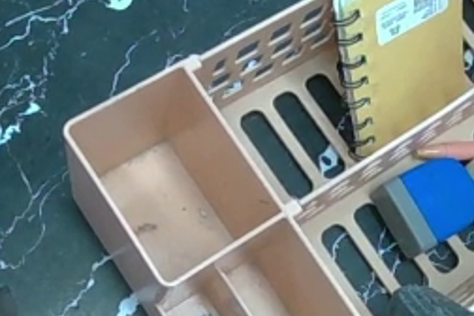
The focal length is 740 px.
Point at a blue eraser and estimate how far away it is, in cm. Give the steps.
Location: (427, 204)
Edge pixels: (390, 227), (472, 178)
Apparent size = sqrt((472 - 390)^2 + (227 - 178)^2) = 96 px
True size ≈ 5.5 cm
Depth = focal length * true size / apparent size = 740 * 5.5 / 96 = 42.4 cm
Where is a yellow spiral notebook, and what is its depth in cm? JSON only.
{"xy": [397, 19], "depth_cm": 37.7}
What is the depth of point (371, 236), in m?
0.418
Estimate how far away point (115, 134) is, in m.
0.355
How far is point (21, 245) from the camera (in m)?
0.385
